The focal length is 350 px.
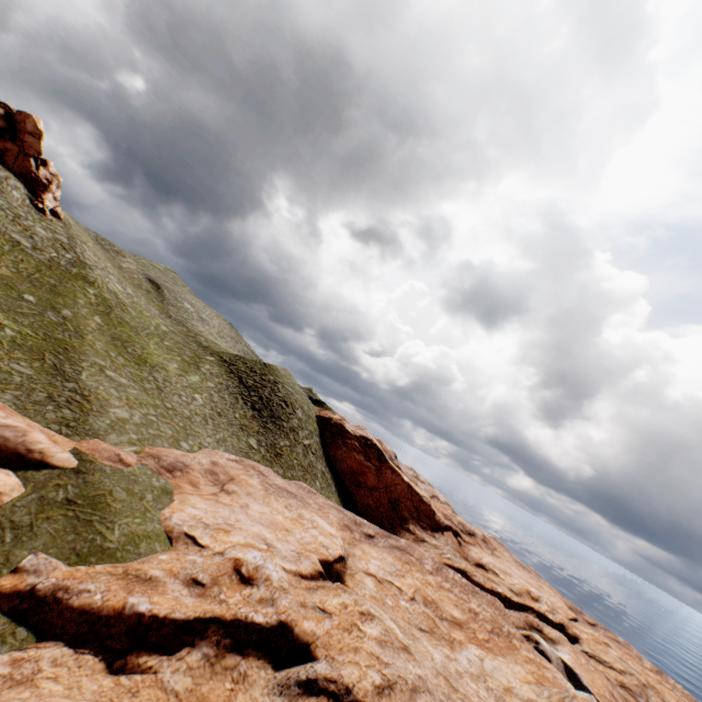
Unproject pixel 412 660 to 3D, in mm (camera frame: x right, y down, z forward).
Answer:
(3109, 15546, 17609)

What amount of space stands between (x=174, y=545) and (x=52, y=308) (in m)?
24.3

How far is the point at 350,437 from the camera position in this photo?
52.8m

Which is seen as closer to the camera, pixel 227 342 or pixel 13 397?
pixel 13 397

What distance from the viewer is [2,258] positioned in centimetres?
3114

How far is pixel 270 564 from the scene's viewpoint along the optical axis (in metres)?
19.5

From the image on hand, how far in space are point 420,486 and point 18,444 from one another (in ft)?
211

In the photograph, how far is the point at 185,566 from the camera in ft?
57.8

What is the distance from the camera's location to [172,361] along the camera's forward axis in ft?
131

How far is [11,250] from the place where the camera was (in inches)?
1296

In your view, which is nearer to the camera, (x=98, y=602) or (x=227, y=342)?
(x=98, y=602)

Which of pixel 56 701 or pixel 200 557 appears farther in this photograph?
pixel 200 557

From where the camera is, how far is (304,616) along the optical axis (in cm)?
1702

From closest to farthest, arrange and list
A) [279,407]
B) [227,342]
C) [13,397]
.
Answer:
1. [13,397]
2. [279,407]
3. [227,342]

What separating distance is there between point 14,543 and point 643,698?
54307 millimetres

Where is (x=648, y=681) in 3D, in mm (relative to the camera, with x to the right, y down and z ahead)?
(41335, 45902, 48719)

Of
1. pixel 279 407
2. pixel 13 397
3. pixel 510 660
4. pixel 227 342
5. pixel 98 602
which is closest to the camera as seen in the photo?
pixel 98 602

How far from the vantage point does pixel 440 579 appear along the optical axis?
32969 mm

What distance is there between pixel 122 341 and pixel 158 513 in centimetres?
2079

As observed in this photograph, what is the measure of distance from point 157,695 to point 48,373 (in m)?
21.2

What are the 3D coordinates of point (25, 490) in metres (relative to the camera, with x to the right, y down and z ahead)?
(-15.75, 6.77, 17.00)

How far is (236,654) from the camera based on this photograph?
14.9 metres

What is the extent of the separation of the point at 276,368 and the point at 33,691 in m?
45.5
